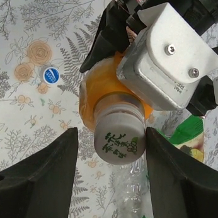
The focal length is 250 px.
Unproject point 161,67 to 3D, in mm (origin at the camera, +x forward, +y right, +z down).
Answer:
(129, 28, -22)

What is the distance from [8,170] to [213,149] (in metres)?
0.694

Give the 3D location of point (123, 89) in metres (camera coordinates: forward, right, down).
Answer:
(0.156, 0.009, -0.012)

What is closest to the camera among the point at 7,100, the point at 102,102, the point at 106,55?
the point at 102,102

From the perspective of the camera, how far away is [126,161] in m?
0.145

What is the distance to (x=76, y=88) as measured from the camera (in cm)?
44.3

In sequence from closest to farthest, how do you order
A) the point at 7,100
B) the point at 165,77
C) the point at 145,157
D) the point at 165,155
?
the point at 165,155
the point at 165,77
the point at 7,100
the point at 145,157

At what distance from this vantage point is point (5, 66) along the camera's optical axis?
376 millimetres

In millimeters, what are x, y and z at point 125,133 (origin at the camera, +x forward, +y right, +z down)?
(136, 9, 14)

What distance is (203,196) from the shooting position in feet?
0.174

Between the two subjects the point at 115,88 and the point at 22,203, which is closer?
the point at 22,203

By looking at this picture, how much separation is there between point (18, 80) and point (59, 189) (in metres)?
0.324

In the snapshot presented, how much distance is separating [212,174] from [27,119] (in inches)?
14.31

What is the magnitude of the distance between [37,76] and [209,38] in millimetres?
459

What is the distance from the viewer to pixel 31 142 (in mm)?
411

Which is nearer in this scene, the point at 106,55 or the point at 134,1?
the point at 106,55

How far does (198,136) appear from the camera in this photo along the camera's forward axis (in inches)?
19.43

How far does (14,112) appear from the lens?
15.40 inches

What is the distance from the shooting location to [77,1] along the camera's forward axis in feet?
1.400

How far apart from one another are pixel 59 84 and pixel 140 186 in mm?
291

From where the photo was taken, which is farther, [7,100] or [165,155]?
[7,100]

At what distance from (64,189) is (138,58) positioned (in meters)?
0.073

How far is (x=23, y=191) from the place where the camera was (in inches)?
2.43
